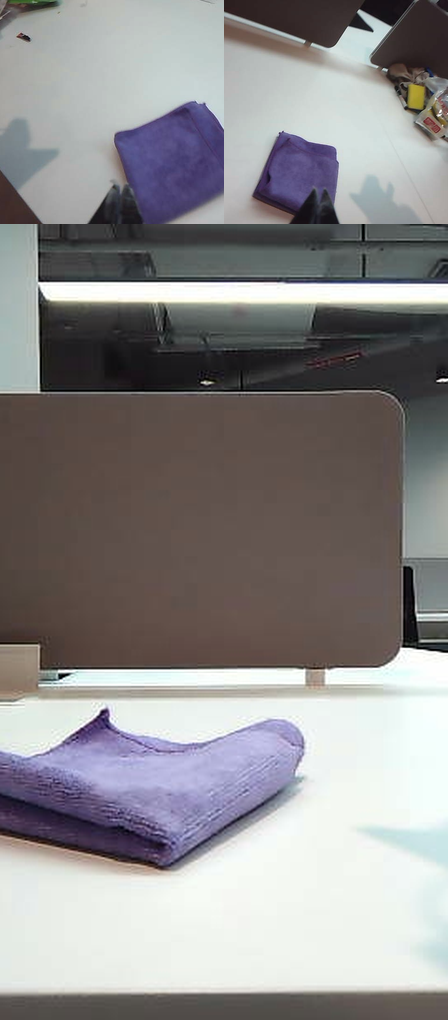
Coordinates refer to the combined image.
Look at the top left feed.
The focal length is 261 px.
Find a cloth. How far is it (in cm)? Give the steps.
Pixel: (181, 158)
Edges: (164, 115), (202, 204)
Size in the image = √((202 − 164)² + (204 − 115)²) = 97 px
Physical size ≈ 14.7 cm
Distance from the camera = focal length × physical size / size in the image = 261 × 14.7 / 97 = 39.6 cm
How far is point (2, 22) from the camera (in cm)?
77.3
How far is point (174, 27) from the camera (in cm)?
59.1
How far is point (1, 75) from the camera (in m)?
0.623
